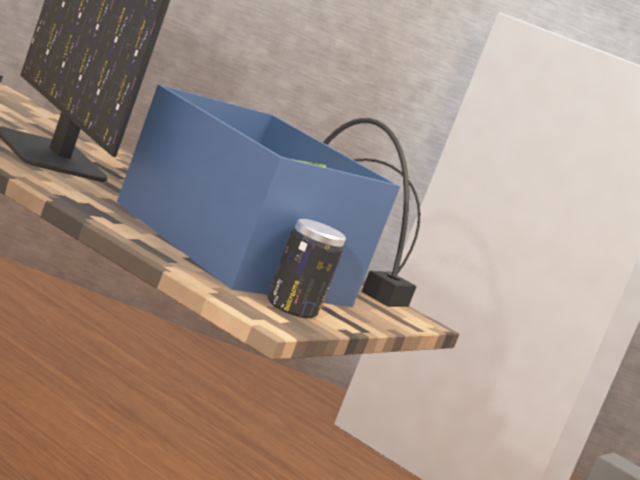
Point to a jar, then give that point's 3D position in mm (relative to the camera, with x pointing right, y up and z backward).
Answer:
[306, 269], at (-20, -45, -1998)

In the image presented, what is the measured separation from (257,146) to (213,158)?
11.0 cm

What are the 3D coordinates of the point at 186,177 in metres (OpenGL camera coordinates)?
(-0.219, 0.103, -2.161)

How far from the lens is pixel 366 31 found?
441.2cm

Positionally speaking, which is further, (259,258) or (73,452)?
(73,452)

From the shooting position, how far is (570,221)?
380.4 centimetres

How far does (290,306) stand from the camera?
2011mm

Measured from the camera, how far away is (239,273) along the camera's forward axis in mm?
2028

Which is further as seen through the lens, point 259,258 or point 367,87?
point 367,87

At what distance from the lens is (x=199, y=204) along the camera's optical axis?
2124 millimetres

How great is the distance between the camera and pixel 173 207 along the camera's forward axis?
2.18 m

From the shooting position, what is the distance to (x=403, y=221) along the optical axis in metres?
2.34

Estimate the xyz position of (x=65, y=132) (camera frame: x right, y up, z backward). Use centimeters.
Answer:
(-47.0, 19.8, -243.0)

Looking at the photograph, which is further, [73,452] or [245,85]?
[245,85]

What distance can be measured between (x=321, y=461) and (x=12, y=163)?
186.3 cm

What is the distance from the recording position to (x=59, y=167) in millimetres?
2357

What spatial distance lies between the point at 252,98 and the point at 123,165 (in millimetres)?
1897

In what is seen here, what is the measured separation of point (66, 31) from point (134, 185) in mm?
407
